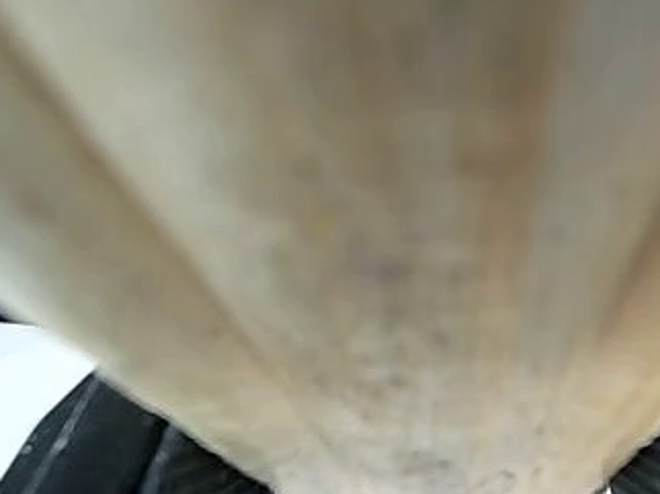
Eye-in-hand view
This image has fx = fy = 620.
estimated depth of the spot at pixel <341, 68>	1.6 inches
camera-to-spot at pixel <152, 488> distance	2.4 inches
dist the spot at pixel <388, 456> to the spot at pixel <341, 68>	1.7 inches
